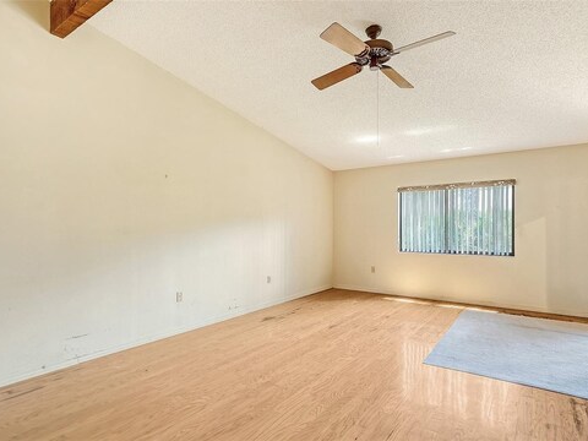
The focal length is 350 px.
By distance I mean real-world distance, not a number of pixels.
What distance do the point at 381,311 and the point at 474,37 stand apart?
11.8 feet

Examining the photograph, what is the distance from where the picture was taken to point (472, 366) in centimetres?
305

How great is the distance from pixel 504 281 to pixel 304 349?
140 inches

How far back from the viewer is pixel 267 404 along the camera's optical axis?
2.44 meters

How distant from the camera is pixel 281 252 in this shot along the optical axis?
5.72 metres

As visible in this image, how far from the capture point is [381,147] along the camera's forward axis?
5.50 meters

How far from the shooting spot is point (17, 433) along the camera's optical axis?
7.10 ft

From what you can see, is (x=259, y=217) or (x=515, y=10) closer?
(x=515, y=10)

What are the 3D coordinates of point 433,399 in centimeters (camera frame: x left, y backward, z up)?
(-99, -246, -128)

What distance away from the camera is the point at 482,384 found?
107 inches

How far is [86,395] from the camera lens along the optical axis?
8.66ft

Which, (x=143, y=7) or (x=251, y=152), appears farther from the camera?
(x=251, y=152)

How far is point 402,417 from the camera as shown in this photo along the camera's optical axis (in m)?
2.25

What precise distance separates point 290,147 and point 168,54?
260 centimetres

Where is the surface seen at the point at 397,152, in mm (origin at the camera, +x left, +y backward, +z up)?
(-1684, -5639, 1104)

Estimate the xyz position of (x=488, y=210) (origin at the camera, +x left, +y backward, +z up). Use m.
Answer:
(-3.05, -5.42, 0.16)

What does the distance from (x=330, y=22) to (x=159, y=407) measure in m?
3.26

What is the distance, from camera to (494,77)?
3334mm

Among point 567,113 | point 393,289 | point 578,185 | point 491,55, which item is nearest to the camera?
point 491,55

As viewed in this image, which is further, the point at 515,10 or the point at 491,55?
the point at 491,55

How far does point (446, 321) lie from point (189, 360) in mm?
3209

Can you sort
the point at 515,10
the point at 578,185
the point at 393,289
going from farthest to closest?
the point at 393,289, the point at 578,185, the point at 515,10

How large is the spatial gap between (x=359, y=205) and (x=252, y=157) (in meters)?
2.51
